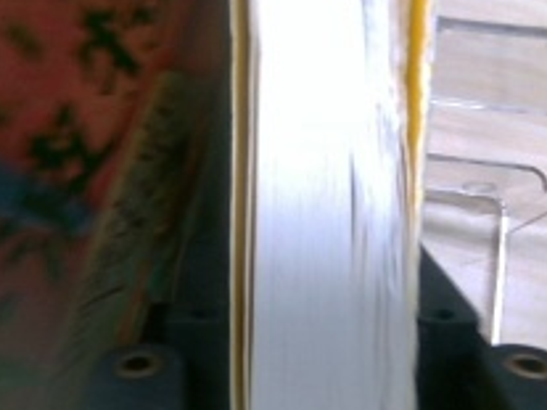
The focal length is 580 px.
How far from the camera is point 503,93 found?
308 mm

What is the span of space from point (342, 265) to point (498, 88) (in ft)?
0.90

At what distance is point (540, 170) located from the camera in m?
0.30

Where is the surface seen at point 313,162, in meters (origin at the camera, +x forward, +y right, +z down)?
(0.067, 0.004, -0.005)

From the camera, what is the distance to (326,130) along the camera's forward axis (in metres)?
0.07

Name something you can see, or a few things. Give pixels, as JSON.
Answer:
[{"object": "orange cover", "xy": [17, 186]}]

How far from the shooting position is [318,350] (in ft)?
0.21

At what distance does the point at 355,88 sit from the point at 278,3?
0.52 inches

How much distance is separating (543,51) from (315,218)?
29.5cm

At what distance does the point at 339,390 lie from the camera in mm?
64

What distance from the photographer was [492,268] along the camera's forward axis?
11.26 inches

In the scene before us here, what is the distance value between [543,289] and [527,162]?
0.07 m

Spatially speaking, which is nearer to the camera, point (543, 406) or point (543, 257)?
point (543, 406)

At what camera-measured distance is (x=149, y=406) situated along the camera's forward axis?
63 millimetres

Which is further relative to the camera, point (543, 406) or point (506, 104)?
point (506, 104)

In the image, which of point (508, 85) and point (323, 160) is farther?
point (508, 85)

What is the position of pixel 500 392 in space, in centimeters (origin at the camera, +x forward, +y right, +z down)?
(6.8, 2.7, 2.2)

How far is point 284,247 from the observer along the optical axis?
0.07 m
